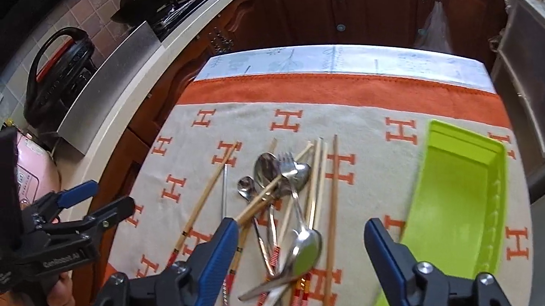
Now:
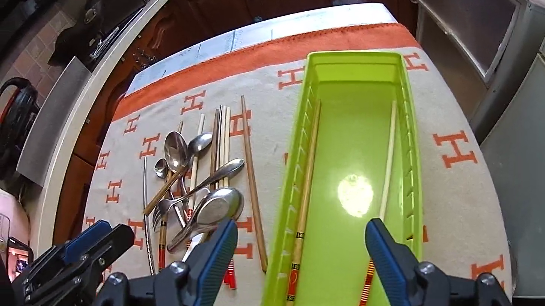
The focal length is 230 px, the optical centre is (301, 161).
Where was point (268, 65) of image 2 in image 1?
[376, 107]
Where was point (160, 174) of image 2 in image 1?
[243, 193]
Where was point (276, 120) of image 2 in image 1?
[381, 176]
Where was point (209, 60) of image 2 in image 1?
[306, 74]
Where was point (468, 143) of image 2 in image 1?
[527, 240]
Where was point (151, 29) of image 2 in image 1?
[231, 11]
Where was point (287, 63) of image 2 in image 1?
[394, 111]
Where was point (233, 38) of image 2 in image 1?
[333, 55]
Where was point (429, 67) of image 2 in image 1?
[516, 155]
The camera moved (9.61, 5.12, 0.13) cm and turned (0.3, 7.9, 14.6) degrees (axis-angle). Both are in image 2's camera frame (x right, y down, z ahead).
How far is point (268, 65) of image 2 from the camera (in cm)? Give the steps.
In image 1: (376, 107)
Lens distortion: too large to triangulate
Depth by eye ≈ 34.5 cm
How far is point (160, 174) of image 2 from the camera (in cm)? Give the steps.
In image 1: (243, 193)
Lens distortion: too large to triangulate
Depth by eye ≈ 29.0 cm
